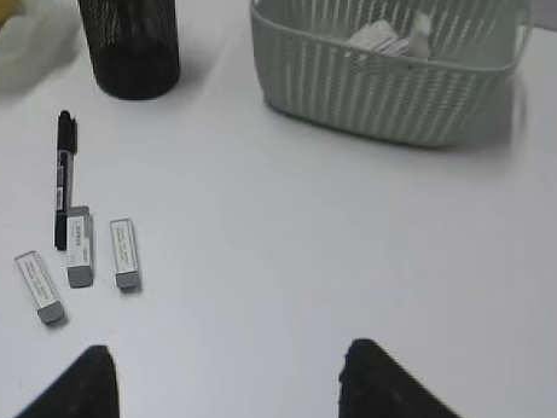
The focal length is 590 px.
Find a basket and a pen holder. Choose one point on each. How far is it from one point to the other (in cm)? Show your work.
Basket: at (384, 83), depth ≈ 43.2 cm
Pen holder: at (132, 48), depth ≈ 46.9 cm
Gap in the image plane ≈ 19.4 cm
Depth gap = 46.9 − 43.2 = 3.7 cm
Straight-line distance = √(gap in the image plane² + depth gap²) = √(19.4² + 3.7²) = 19.7 cm
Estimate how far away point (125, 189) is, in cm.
44.7
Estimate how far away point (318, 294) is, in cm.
40.1
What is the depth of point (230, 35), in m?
0.56
